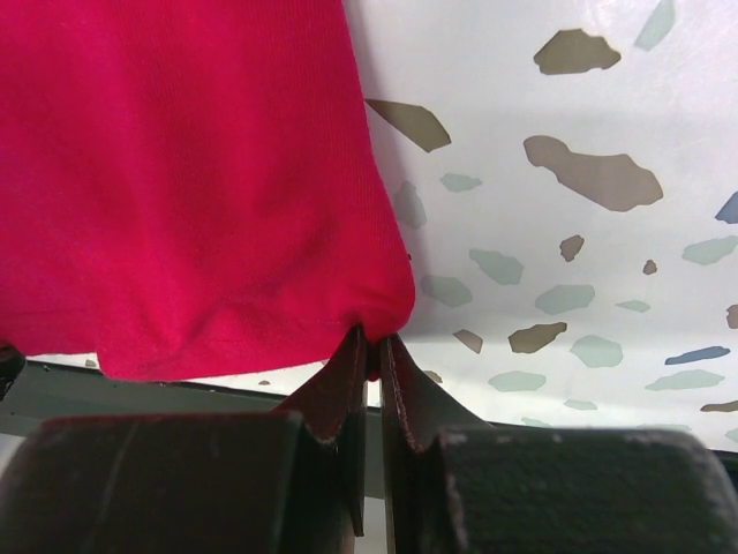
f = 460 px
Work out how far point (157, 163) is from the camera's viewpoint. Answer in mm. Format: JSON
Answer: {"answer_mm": 104}
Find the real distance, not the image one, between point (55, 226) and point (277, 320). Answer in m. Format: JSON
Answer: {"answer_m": 0.067}
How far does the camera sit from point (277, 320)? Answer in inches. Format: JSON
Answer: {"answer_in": 5.5}
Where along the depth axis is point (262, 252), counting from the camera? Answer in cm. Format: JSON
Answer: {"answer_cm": 11.9}
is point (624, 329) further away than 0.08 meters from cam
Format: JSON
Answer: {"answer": true}
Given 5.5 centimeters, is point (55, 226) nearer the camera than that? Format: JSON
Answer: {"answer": false}
